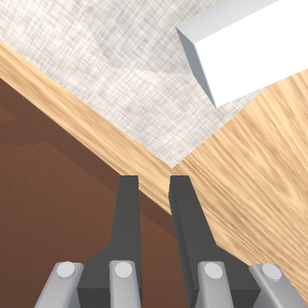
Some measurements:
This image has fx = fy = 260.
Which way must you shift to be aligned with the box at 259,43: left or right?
Right for the box at 259,43.

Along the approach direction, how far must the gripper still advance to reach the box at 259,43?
About 4.5 in.

